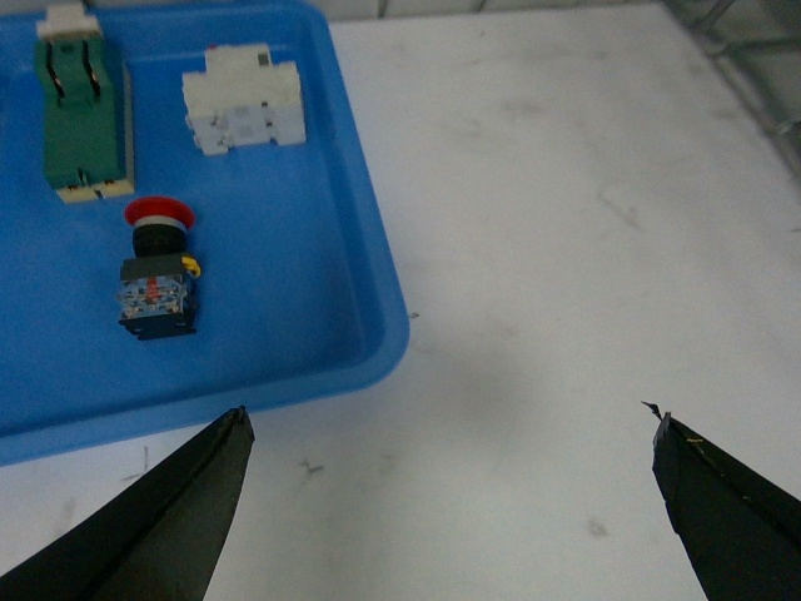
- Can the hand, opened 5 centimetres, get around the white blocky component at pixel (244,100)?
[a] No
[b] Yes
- a
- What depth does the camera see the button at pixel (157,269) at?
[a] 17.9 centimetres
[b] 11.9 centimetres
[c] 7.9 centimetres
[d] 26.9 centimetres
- d
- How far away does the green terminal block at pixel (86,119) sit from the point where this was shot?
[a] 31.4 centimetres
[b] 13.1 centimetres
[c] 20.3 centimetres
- a
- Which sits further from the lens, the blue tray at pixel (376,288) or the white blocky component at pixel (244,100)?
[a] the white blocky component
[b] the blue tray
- a
